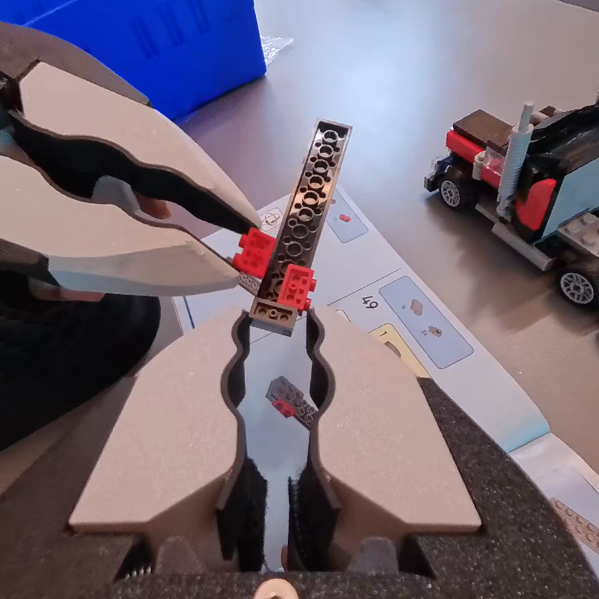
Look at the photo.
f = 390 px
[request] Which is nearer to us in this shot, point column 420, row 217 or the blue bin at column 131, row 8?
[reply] point column 420, row 217
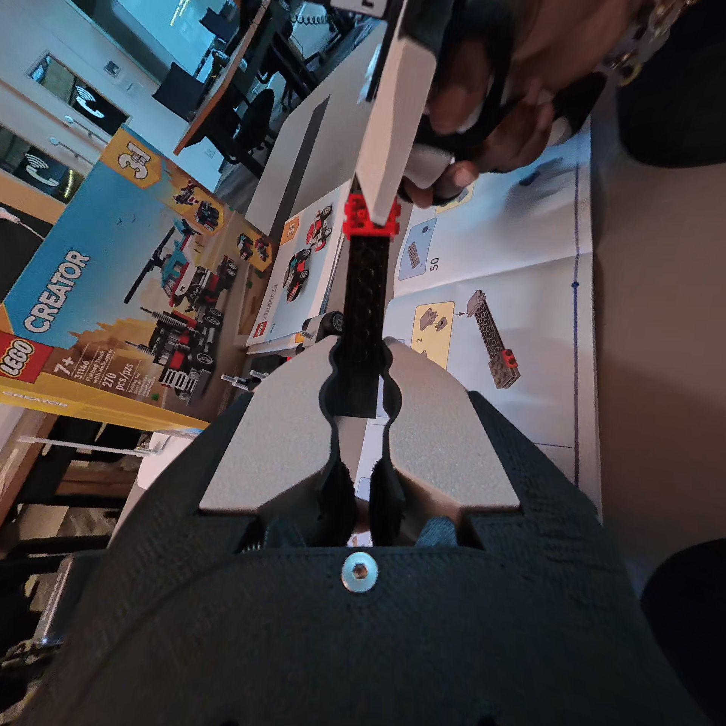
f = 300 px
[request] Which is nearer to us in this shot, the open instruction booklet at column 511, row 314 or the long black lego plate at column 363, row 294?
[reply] long black lego plate
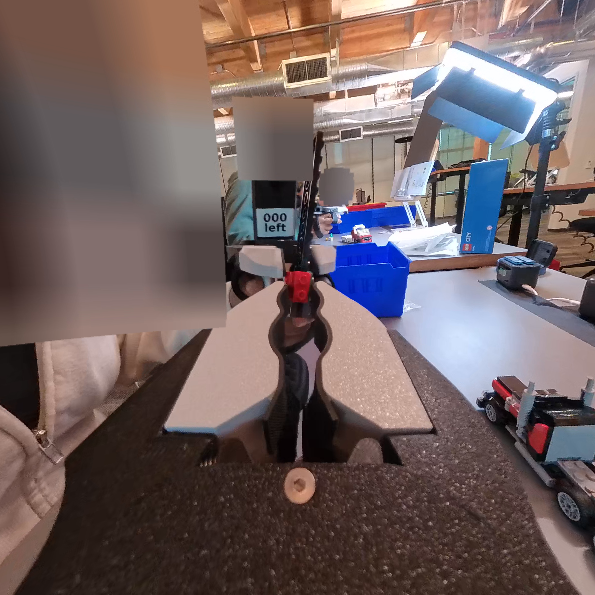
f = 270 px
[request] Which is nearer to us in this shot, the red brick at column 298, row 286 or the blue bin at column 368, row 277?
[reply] red brick
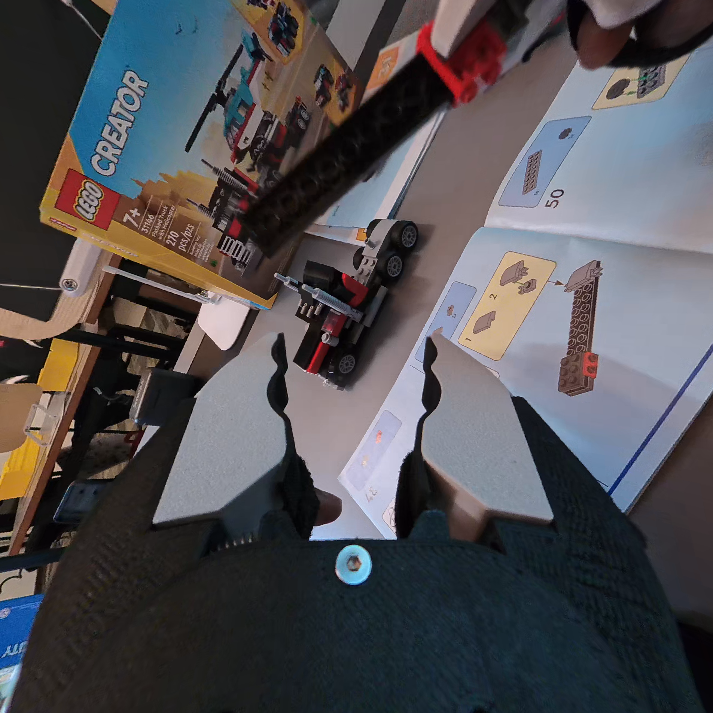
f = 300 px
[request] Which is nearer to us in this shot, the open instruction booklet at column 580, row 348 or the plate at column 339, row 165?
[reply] plate
